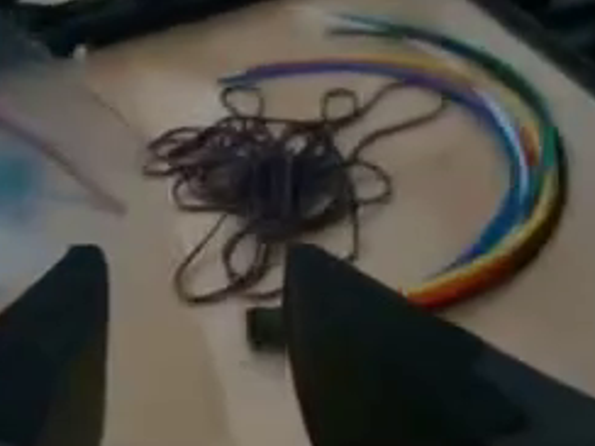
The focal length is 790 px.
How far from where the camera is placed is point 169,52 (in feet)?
1.958

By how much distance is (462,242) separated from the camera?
0.403 metres

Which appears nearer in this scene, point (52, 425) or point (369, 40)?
point (52, 425)

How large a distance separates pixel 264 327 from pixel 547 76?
25.3 cm

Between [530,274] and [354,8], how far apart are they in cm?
29.7

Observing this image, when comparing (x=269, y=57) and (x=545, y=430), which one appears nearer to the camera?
(x=545, y=430)

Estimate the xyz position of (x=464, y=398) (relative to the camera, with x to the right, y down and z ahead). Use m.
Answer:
(0.013, 0.014, 0.071)

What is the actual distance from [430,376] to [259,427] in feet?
0.887

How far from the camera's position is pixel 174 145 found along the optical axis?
500 millimetres

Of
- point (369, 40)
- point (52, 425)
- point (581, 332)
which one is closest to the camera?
point (52, 425)

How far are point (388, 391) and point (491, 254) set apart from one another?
12.18 inches

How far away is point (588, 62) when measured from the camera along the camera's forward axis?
1.665ft

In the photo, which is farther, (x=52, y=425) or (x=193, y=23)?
(x=193, y=23)

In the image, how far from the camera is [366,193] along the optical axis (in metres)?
0.441

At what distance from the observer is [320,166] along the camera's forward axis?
449 mm

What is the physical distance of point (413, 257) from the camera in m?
0.399

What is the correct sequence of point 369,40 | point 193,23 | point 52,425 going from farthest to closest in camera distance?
point 193,23 > point 369,40 > point 52,425

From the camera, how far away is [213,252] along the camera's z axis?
419mm

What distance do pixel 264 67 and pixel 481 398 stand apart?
501 millimetres

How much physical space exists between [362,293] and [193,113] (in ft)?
1.468

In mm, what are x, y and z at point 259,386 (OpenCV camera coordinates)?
(-18, 70, 351)

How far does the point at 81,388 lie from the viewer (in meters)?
0.079

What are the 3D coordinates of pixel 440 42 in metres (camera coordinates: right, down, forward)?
(0.092, -0.121, 0.544)
